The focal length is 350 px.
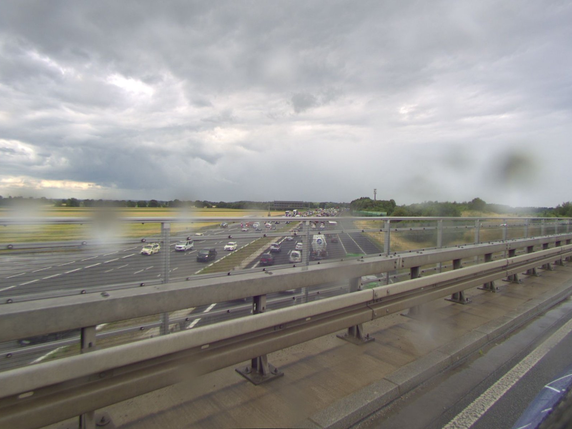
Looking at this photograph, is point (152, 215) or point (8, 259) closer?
point (8, 259)

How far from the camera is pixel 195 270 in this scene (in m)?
49.0

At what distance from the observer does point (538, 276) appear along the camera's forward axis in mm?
7917

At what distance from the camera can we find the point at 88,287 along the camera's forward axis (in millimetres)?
36634

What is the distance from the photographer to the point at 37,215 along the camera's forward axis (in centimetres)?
272

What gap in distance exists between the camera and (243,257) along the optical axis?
178ft

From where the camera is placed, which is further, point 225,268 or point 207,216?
point 225,268

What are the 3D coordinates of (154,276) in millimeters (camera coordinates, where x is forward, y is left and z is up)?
(43543, 16385, -7376)

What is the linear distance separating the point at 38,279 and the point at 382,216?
146 feet

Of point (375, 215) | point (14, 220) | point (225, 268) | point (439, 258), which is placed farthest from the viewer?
point (225, 268)

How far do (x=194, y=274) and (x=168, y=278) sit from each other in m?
3.80

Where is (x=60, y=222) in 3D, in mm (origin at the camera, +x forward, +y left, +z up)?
(2816, 1838, -59)

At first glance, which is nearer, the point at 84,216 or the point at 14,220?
the point at 14,220

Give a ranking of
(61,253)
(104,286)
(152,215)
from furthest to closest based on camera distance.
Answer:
(104,286) → (152,215) → (61,253)

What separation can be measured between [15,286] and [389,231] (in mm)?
42399

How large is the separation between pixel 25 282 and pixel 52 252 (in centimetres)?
4355

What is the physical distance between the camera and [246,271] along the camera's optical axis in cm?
4638

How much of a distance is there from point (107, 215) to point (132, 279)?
4222 centimetres

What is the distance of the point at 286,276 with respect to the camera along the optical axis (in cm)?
3798

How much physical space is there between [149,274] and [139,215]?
1769 inches

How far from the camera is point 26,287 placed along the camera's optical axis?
3528cm

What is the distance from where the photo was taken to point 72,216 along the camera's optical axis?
2.87m

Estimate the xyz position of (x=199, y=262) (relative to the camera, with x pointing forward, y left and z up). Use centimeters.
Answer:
(5469, 1344, -716)
